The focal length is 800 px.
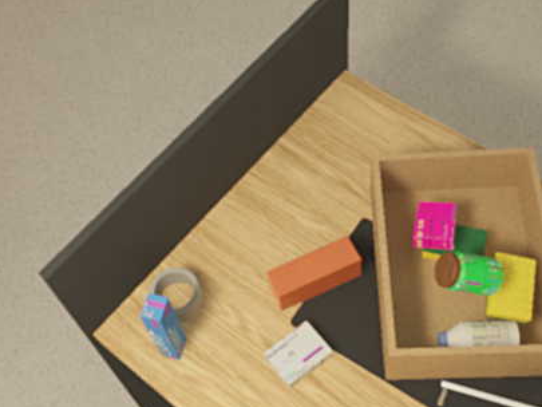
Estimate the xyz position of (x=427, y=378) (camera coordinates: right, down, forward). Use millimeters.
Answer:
(277, 309, 1420)

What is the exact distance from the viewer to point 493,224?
1565 millimetres

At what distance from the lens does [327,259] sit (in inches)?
58.24

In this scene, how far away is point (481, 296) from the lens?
149.0cm

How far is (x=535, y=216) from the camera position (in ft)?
4.812

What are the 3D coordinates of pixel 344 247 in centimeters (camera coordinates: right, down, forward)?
(13.7, 8.1, 148.9)

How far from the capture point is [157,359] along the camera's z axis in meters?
1.479

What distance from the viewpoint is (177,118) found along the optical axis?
2636mm

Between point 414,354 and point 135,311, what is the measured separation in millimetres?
541

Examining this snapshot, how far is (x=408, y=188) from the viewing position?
160.7cm

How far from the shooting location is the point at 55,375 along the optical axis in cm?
220.9

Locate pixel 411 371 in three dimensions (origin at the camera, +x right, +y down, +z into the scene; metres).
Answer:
(0.243, 0.291, 1.390)

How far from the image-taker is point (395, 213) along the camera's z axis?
1.594 meters
